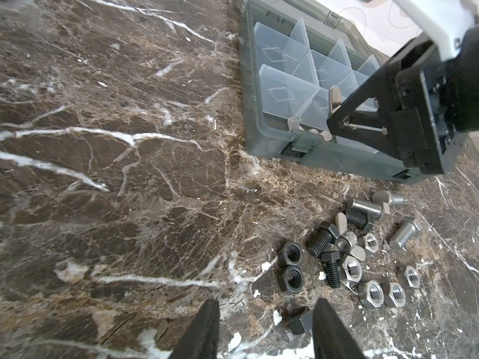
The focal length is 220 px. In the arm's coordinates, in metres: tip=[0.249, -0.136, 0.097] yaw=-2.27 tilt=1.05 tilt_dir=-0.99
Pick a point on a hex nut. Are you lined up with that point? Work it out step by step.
Hex nut: at (369, 288)
Spot straight below the gripper: (211, 315)
Error right in the picture ≈ 0.158 m
Error up in the picture ≈ 0.023 m
Picture right, in the arm's axes = (cos(yaw), sin(yaw)) = (cos(-2.27), sin(-2.27)) = (-0.644, -0.765)
Picture up, in the arm's axes = (-sin(yaw), cos(yaw)) = (0.765, -0.644)
Move = error right * picture right + error up * picture up = 0.158 * (-0.644, -0.765) + 0.023 * (0.765, -0.644) = (-0.084, -0.136) m
Target = tip + move = (0.249, -0.136) + (-0.084, -0.136) = (0.165, -0.272) m
Length of the move = sqrt((-0.084)^2 + (-0.136)^2) = 0.160 m
Lined up (within 0.02 m)? 0.160 >= 0.02, so no
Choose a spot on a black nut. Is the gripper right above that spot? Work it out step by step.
Black nut: at (290, 278)
Spot straight below the gripper: (211, 315)
Error right in the picture ≈ 0.071 m
Error up in the picture ≈ 0.028 m
Picture right, in the arm's axes = (cos(yaw), sin(yaw)) = (cos(-2.27), sin(-2.27)) = (-0.644, -0.765)
Picture up, in the arm's axes = (-sin(yaw), cos(yaw)) = (0.765, -0.644)
Move = error right * picture right + error up * picture up = 0.071 * (-0.644, -0.765) + 0.028 * (0.765, -0.644) = (-0.024, -0.072) m
Target = tip + move = (0.249, -0.136) + (-0.024, -0.072) = (0.225, -0.208) m
Length of the move = sqrt((-0.024)^2 + (-0.072)^2) = 0.076 m
Lined up (within 0.02 m)? 0.076 >= 0.02, so no
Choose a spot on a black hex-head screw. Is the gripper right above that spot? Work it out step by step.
Black hex-head screw: at (327, 234)
Spot straight below the gripper: (211, 315)
Error right in the picture ≈ 0.108 m
Error up in the picture ≈ 0.069 m
Picture right, in the arm's axes = (cos(yaw), sin(yaw)) = (cos(-2.27), sin(-2.27)) = (-0.644, -0.765)
Picture up, in the arm's axes = (-sin(yaw), cos(yaw)) = (0.765, -0.644)
Move = error right * picture right + error up * picture up = 0.108 * (-0.644, -0.765) + 0.069 * (0.765, -0.644) = (-0.017, -0.127) m
Target = tip + move = (0.249, -0.136) + (-0.017, -0.127) = (0.232, -0.263) m
Length of the move = sqrt((-0.017)^2 + (-0.127)^2) = 0.128 m
Lined up (within 0.02 m)? 0.128 >= 0.02, so no
